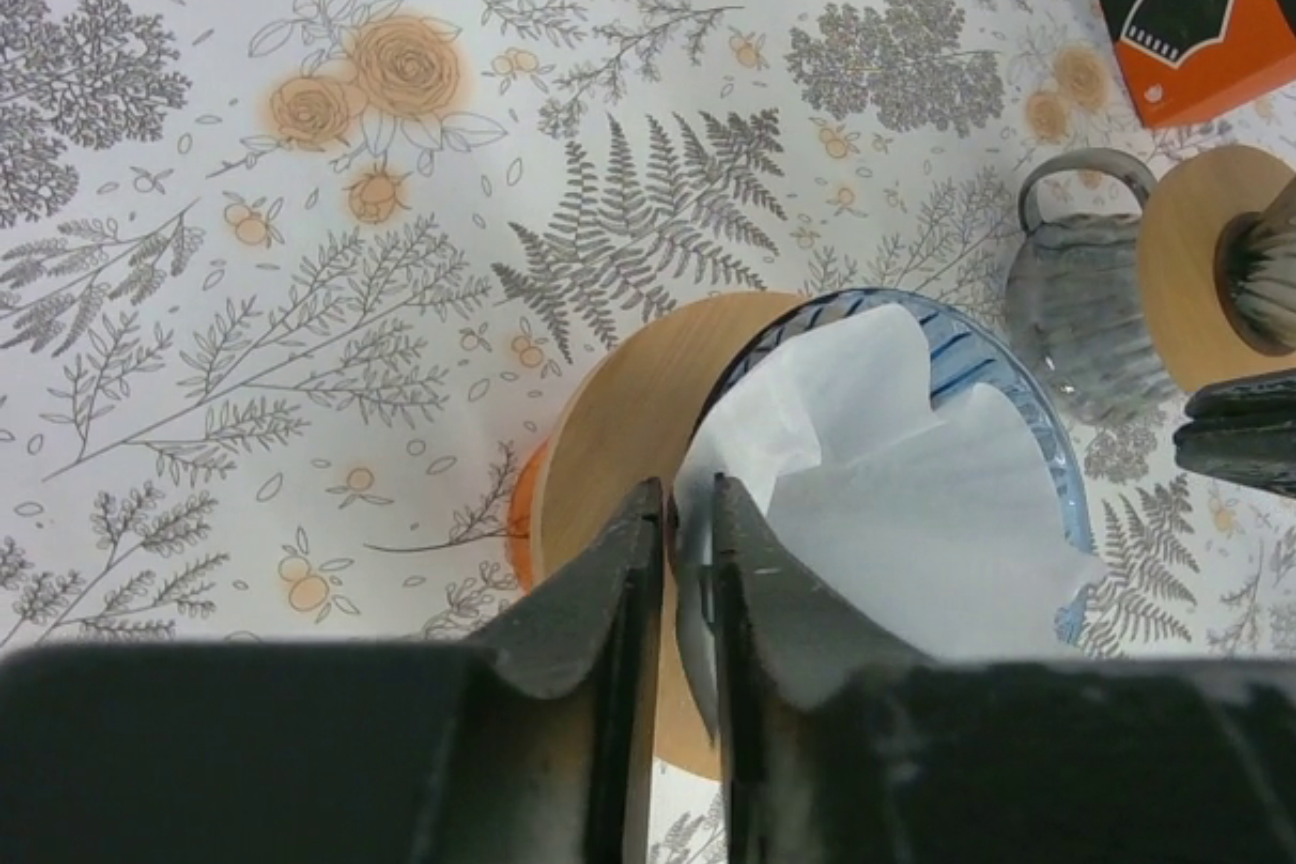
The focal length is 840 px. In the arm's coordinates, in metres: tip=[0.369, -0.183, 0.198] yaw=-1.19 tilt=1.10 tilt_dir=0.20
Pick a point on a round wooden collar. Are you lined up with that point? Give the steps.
Round wooden collar: at (625, 428)
Going straight down, the gripper lands at: (685, 504)
Error right in the image ≈ 0.001 m
Error up in the image ≈ 0.021 m
Image right, in the arm's axes = (cos(yaw), sin(yaw)) = (cos(-1.19), sin(-1.19)) = (0.372, -0.928)
Image up, in the arm's axes = (-sin(yaw), cos(yaw)) = (0.928, 0.372)
Move = error right × image right + error up × image up = 0.001 × (0.372, -0.928) + 0.021 × (0.928, 0.372) = (0.020, 0.007) m
New position = tip + move = (0.369, -0.183) + (0.020, 0.007) = (0.389, -0.176) m
Distance to move = √(0.020² + 0.007²) = 0.021 m
Lined up (within 0.02 m)? 0.021 ≥ 0.02, so no
